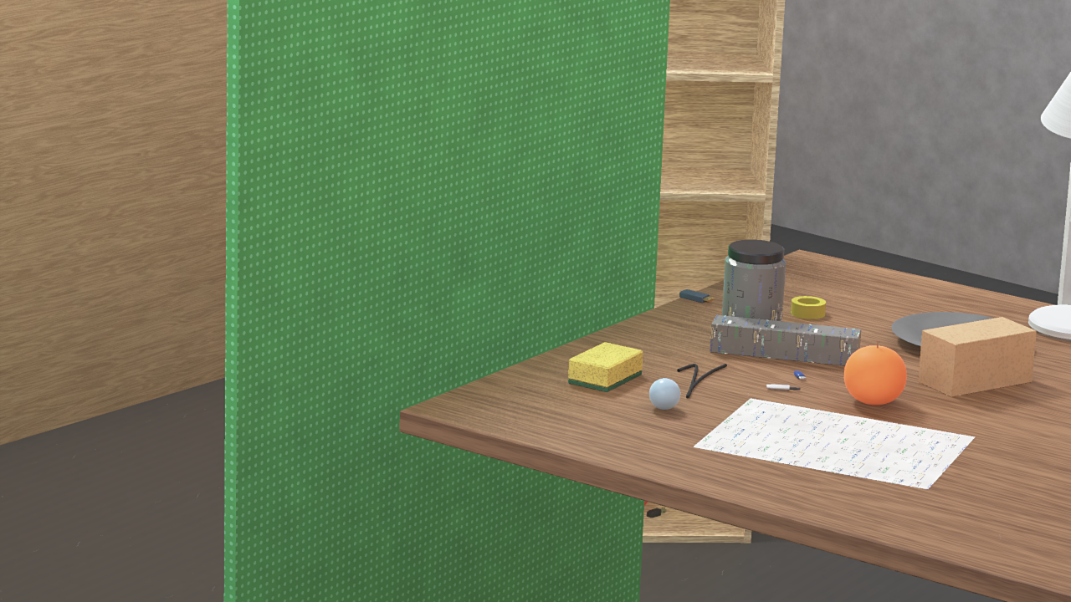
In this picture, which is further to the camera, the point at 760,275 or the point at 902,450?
the point at 760,275

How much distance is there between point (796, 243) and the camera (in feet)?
25.13

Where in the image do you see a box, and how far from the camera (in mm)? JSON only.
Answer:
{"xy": [783, 340], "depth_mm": 3828}

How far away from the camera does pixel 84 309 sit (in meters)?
6.04

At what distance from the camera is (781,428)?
3.57 m

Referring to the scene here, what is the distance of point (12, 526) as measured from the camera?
5.51 m

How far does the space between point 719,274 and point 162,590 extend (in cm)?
125.3

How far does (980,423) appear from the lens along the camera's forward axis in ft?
11.86

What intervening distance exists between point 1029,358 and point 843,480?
48.6cm

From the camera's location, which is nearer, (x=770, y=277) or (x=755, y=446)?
(x=755, y=446)

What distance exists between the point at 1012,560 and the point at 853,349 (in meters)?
0.68

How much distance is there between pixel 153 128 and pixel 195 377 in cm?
60.1

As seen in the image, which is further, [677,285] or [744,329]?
[677,285]

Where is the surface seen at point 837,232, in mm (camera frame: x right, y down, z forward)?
(816, -186, 7702)

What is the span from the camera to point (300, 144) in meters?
3.73

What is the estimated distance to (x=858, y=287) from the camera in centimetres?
417.9

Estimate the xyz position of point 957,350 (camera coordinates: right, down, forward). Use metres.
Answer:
(0.546, 0.064, 3.694)

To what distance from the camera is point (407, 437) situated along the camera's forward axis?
406.6 cm
